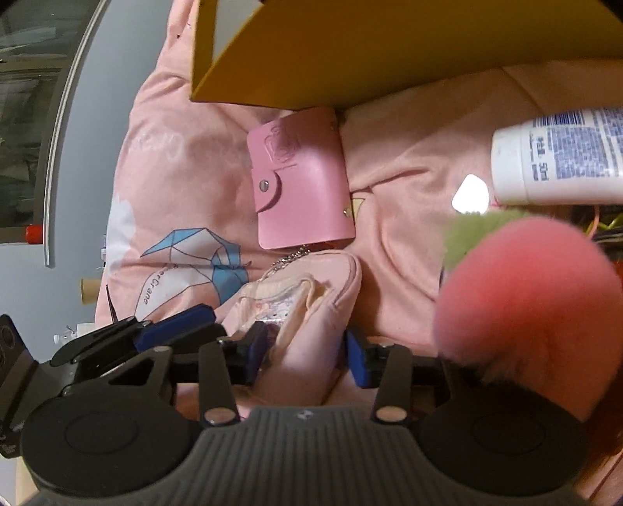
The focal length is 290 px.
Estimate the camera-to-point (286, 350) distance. 4.9 inches
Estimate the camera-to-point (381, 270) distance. 6.8 inches
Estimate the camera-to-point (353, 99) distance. 6.8 inches
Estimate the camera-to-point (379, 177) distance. 6.7 inches
